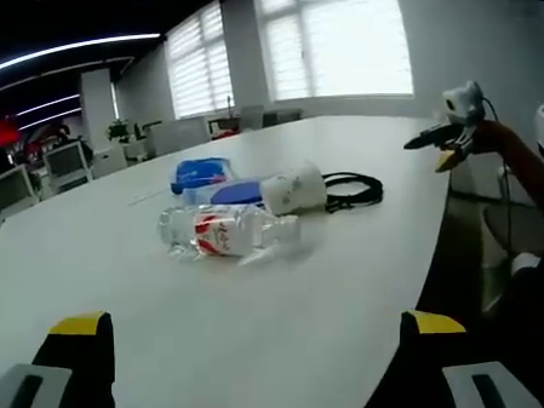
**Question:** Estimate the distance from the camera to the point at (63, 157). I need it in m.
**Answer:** 1.96

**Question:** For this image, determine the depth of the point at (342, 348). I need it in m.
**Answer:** 0.16

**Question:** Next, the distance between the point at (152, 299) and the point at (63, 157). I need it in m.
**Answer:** 2.70

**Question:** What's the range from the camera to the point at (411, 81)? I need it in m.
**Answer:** 1.88

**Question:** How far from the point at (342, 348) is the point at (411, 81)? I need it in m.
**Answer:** 2.42

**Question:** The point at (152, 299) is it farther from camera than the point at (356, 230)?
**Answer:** Nope.

